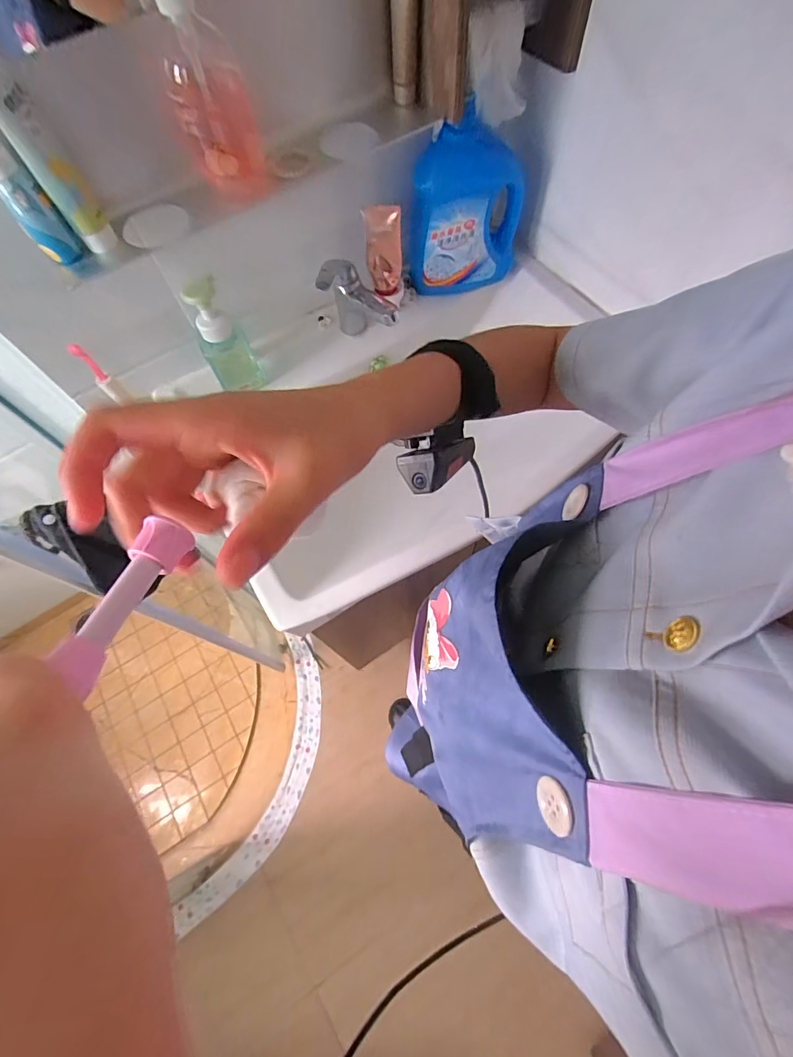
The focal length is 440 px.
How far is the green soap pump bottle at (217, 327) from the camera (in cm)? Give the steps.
Opposite edges: (190, 283), (248, 390)
Physical size ≈ 18.4 cm
Size in pixels = √((248 − 190)² + (390 − 283)²) = 122 px
Depth = focal length × physical size / size in pixels = 440 × 18.4 / 122 = 66.4 cm
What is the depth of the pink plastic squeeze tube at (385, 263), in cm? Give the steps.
Opposite edges: (394, 205), (397, 309)
Physical size ≈ 17.1 cm
Size in pixels = √((397 − 394)² + (309 − 205)²) = 104 px
Depth = focal length × physical size / size in pixels = 440 × 17.1 / 104 = 72.3 cm
